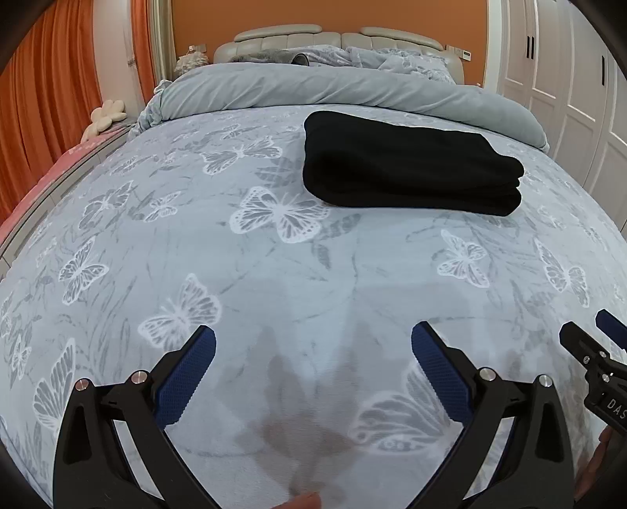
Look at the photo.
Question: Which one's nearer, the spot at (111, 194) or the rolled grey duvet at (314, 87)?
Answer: the spot at (111, 194)

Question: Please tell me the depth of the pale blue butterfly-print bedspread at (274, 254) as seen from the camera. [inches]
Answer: 8.5 inches

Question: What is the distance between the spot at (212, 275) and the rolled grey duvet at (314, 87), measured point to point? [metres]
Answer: 0.783 metres

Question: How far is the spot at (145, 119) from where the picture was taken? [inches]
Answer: 29.1 inches

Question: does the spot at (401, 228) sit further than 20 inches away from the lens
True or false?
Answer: false

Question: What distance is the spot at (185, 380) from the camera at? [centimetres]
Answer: 7.7 centimetres

